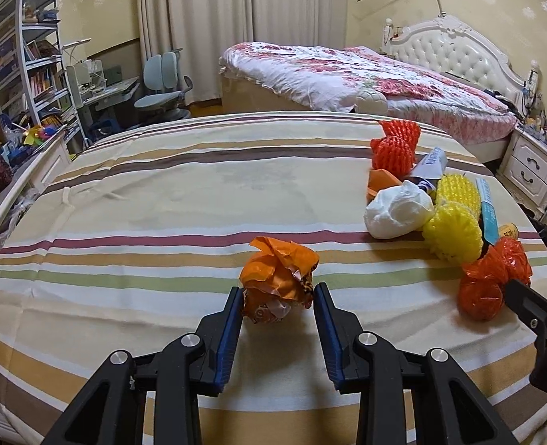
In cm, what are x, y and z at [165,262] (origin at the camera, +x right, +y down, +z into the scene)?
(-8.1, 2.9, 17.0)

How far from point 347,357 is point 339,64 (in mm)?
1294

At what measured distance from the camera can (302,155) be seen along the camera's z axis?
0.283 meters

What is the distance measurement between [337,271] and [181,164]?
8.78 inches

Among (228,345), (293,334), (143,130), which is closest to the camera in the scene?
(228,345)

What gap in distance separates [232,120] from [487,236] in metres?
0.393

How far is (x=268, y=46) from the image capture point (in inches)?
63.72

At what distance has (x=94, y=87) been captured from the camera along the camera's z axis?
142.5cm

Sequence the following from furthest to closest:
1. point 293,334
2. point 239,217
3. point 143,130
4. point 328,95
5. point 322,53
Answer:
point 322,53, point 328,95, point 143,130, point 239,217, point 293,334

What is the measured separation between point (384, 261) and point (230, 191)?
0.152 metres

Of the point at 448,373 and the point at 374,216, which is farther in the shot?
the point at 374,216

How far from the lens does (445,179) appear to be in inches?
6.42

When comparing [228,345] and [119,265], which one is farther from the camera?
[119,265]

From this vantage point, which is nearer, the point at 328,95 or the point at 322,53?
the point at 328,95

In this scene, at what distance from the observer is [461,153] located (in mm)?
318

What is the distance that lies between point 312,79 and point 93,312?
82.0 cm

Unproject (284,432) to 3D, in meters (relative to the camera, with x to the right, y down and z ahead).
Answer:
(0.005, 0.103, 0.088)

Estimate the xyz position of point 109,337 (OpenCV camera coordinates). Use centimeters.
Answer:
(-10.9, 7.5, 12.2)

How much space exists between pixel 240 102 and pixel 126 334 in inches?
71.60

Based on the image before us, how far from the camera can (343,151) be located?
289mm

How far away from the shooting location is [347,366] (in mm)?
66

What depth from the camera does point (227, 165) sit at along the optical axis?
270 millimetres

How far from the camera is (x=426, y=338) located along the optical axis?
0.118 metres
